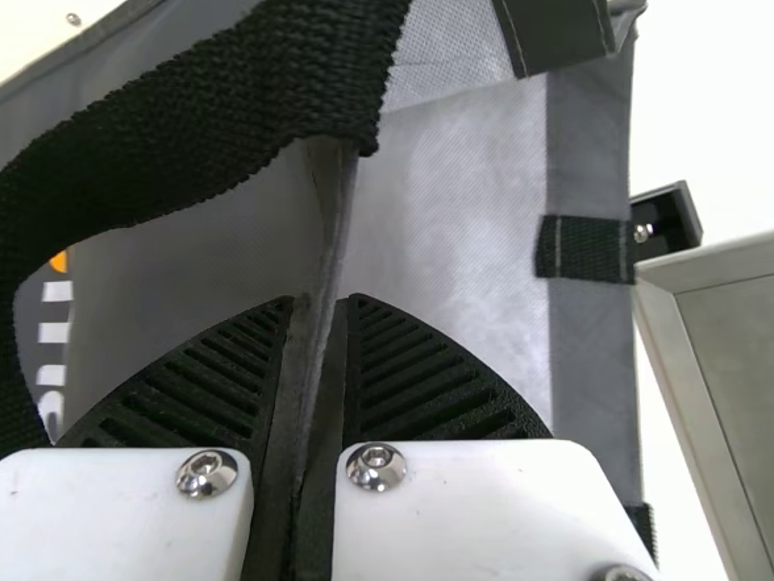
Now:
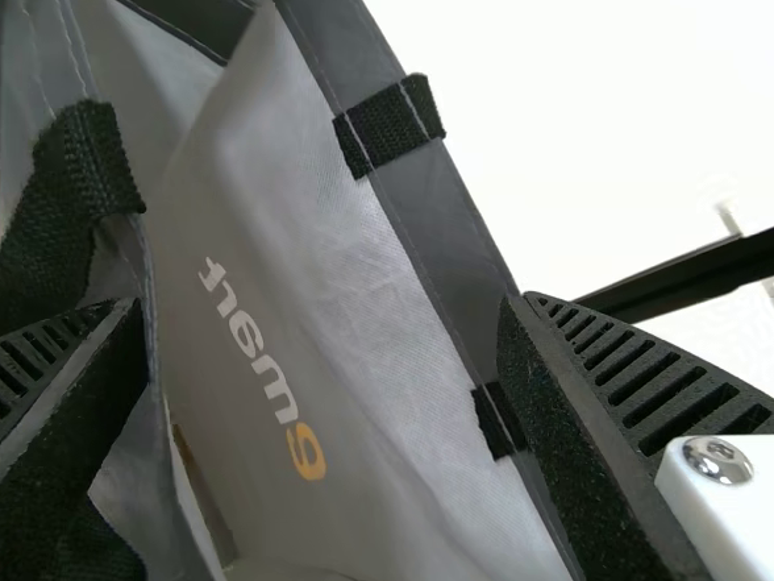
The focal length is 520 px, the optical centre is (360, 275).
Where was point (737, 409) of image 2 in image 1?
on the gripper
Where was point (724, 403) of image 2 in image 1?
on the gripper
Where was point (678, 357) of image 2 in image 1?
on the gripper
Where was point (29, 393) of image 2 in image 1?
on the gripper
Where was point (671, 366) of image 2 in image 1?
on the gripper
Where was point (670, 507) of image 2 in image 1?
on the gripper
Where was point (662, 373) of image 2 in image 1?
on the gripper
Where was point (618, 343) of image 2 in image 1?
on the gripper
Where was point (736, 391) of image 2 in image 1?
on the gripper
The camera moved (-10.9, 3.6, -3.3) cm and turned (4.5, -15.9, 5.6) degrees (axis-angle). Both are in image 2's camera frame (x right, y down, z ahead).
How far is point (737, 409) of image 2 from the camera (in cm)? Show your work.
In image 1: it moves with the camera, so can't triangulate
Estimated depth ≈ 7.3 cm
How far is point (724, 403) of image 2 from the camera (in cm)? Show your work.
In image 1: it moves with the camera, so can't triangulate
Estimated depth ≈ 7.7 cm
